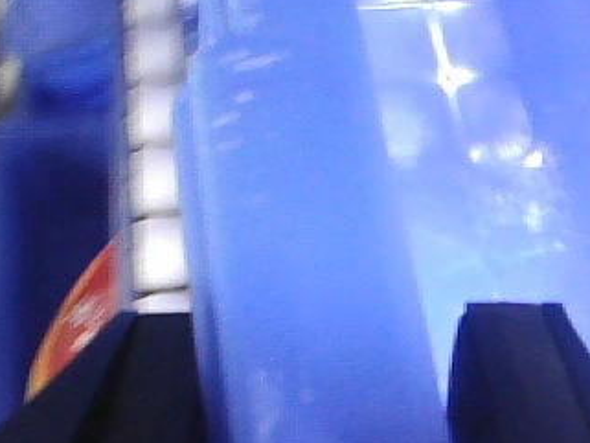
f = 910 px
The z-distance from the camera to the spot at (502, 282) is 27.8 centimeters.
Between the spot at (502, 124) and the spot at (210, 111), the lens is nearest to the spot at (210, 111).
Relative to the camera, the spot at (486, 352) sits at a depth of 9.7 centimeters.
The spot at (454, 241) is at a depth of 28.2 centimeters.
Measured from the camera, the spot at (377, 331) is 10.6 centimeters away.
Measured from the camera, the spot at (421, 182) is 28.8 centimeters away.
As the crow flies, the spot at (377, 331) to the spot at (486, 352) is 1.4 centimeters.
